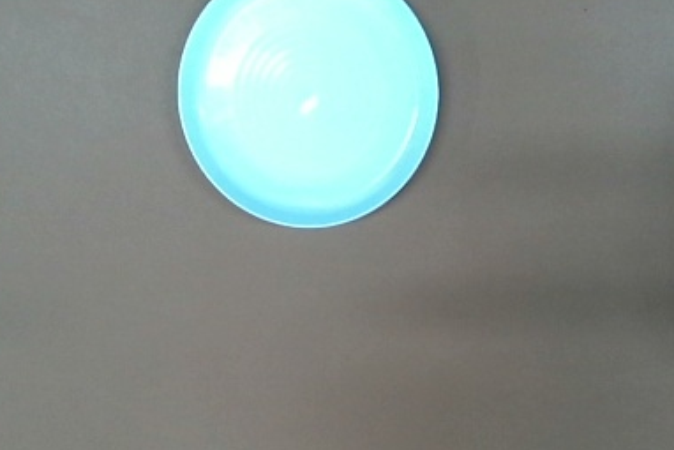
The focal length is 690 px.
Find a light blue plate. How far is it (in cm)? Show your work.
Position in the image: (307, 66)
Opposite edges: (179, 92), (438, 92)
Size in pixels = 438 - 179 = 259 px
Physical size ≈ 18.7 cm
Distance = focal length * physical size / size in pixels = 690 * 18.7 / 259 = 49.8 cm
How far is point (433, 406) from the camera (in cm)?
56.9
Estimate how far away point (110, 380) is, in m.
0.570
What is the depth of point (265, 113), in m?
0.503
